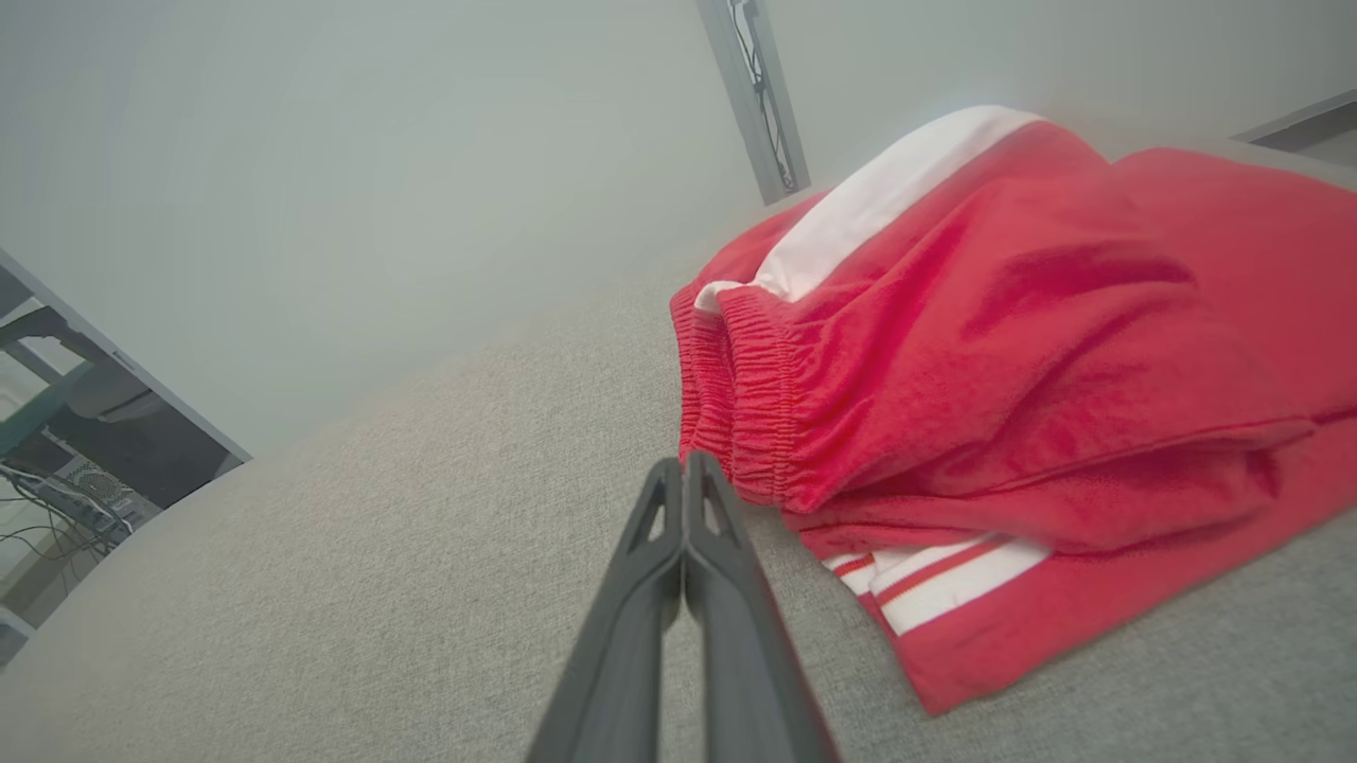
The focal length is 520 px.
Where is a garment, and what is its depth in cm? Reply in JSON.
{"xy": [1006, 360], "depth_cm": 14.1}
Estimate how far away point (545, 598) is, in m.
0.200
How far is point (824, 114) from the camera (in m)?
0.659
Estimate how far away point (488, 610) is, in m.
0.207
